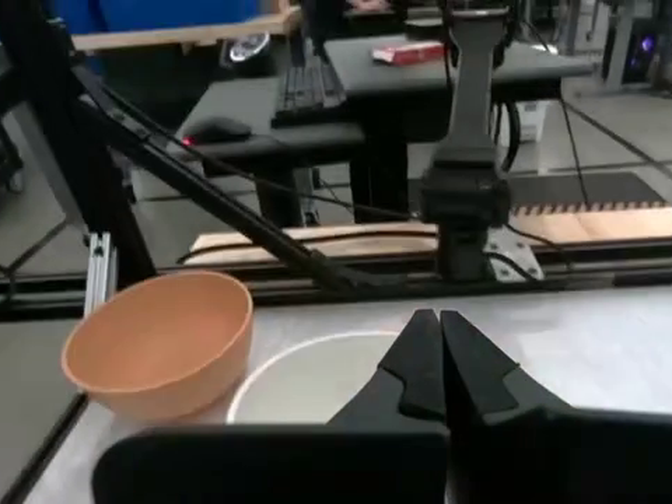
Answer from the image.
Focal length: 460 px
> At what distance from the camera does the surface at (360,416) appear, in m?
0.061 m.
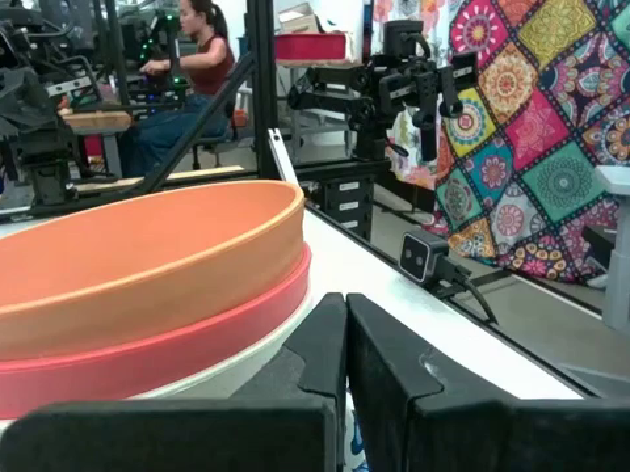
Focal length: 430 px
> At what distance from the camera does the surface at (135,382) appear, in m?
0.122 m.
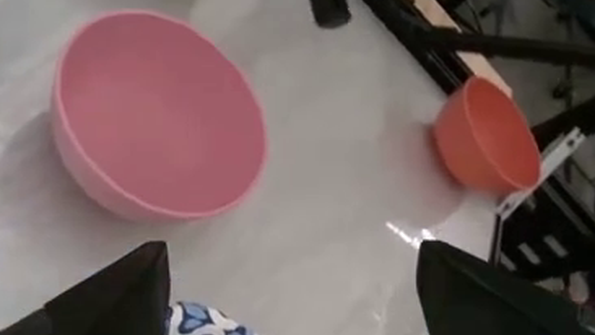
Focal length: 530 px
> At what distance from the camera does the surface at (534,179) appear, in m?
0.710 m.
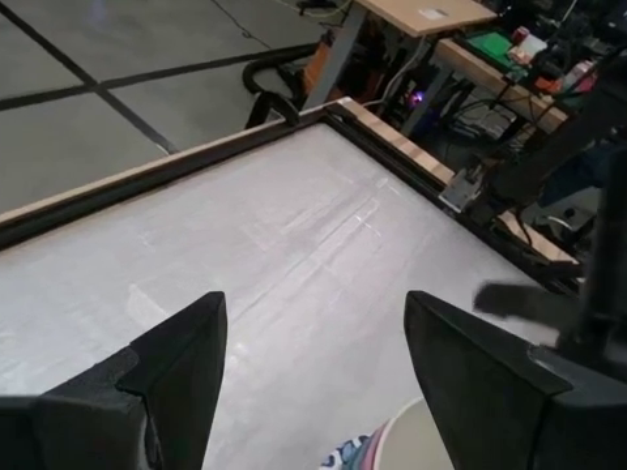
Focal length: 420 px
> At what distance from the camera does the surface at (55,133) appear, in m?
1.616 m.
